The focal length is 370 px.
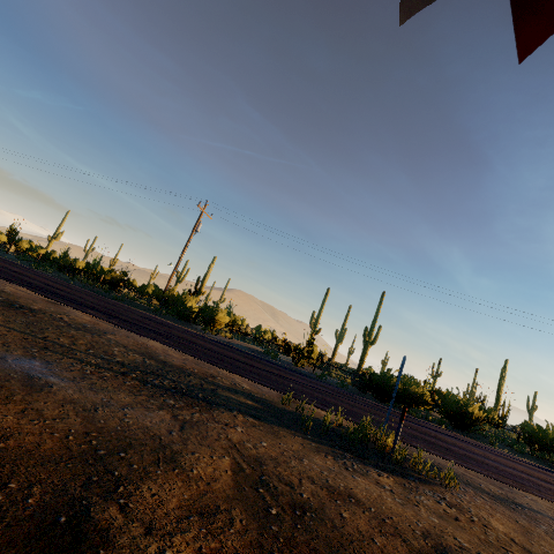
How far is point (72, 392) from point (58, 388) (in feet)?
0.55

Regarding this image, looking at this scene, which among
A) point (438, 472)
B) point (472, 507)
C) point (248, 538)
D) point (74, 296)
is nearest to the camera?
point (248, 538)

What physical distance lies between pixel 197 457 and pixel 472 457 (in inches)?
354

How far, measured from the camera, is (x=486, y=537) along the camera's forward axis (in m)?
4.68

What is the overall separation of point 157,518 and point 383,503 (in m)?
2.87

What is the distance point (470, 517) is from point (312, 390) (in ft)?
23.6

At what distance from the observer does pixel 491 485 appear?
7.50 meters

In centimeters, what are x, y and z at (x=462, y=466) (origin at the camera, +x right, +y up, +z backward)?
(404, -408, -804)

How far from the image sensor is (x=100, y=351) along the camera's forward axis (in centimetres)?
730

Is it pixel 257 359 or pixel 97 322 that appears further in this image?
pixel 257 359

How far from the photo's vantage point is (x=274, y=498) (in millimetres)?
3772

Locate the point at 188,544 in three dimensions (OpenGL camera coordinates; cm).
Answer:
(-56, -174, -264)

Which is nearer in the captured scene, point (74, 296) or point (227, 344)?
point (74, 296)

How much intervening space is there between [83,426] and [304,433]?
12.3ft

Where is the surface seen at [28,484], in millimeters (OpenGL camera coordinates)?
(-1647, -1371, -2754)

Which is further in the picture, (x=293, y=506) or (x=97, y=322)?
(x=97, y=322)

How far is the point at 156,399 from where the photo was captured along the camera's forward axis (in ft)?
18.1

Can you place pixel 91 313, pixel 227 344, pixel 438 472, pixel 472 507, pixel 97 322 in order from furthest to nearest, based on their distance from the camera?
1. pixel 227 344
2. pixel 91 313
3. pixel 97 322
4. pixel 438 472
5. pixel 472 507

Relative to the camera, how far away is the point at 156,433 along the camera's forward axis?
4.31 metres

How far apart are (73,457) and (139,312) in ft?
54.3

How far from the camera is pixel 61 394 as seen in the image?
14.8ft

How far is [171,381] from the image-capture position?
22.3 ft

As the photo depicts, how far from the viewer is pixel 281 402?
27.6 feet
